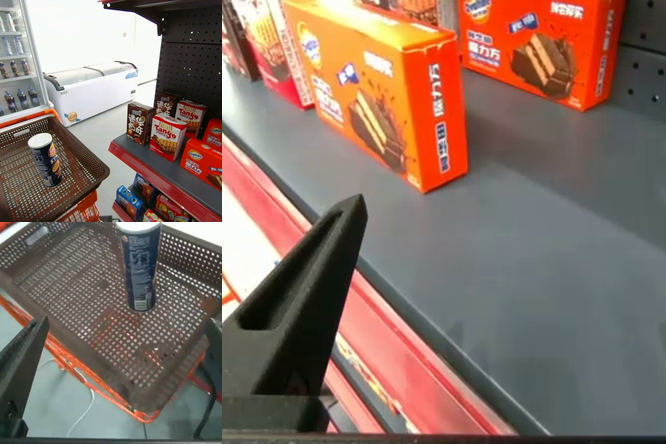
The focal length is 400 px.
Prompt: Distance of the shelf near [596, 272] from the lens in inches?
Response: 9.6

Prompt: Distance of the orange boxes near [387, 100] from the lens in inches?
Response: 11.1

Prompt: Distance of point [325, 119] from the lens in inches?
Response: 15.4

